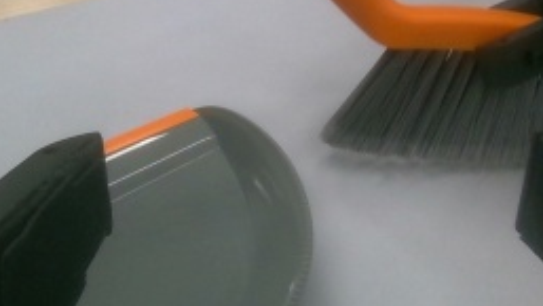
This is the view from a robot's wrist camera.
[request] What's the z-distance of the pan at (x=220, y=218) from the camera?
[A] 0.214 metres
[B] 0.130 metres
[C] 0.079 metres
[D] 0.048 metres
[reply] A
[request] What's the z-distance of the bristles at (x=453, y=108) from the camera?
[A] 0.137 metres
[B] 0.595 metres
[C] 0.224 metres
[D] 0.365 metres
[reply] C
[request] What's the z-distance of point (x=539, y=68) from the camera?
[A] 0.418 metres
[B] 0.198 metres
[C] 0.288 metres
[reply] B
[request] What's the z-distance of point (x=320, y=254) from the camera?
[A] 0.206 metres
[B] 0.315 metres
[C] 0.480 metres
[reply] A
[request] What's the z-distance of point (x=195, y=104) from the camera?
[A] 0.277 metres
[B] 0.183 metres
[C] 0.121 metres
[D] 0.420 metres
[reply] A
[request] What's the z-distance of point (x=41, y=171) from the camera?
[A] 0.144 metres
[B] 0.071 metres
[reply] B
